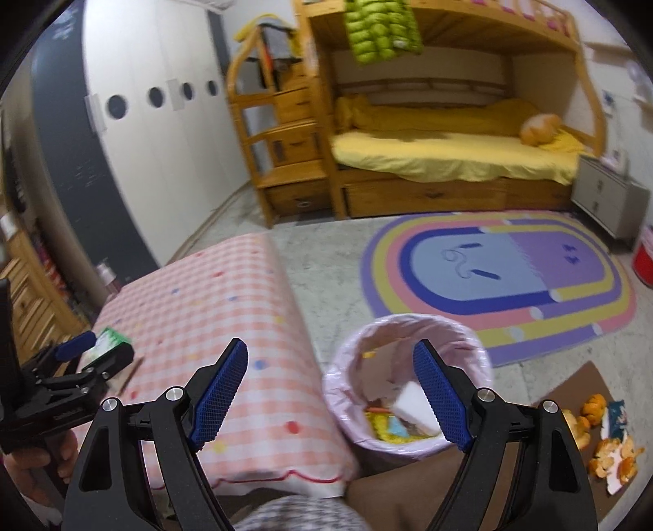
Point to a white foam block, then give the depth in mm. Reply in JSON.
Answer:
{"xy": [414, 406], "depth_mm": 393}

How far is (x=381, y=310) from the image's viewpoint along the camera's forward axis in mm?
842

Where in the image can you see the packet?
[108,341]

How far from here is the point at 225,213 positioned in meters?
1.933

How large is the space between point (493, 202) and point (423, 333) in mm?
1144

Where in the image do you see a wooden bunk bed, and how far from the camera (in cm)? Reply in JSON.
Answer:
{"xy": [449, 155], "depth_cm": 105.4}

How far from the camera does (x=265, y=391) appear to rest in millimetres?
241

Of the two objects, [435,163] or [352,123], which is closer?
[435,163]

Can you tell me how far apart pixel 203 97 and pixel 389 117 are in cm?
160.4

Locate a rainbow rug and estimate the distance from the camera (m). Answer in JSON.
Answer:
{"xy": [497, 278], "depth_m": 0.823}

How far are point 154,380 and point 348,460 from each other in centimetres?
28.1

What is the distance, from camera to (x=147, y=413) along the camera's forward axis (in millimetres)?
60

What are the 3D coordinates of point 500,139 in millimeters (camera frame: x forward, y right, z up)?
(1345, 1269, 1035)

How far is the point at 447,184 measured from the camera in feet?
3.773

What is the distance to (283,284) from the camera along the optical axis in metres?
0.468

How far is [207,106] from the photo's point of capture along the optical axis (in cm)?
159.3

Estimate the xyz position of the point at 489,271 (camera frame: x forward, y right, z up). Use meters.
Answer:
(0.861, 0.639, 0.028)

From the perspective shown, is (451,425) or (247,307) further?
(247,307)

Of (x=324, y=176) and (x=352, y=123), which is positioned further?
(x=352, y=123)

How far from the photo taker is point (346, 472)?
0.229 m

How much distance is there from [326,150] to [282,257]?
58.4 centimetres

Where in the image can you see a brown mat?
(571, 387)

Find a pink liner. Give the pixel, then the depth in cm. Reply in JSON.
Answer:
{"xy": [402, 331], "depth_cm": 46.9}
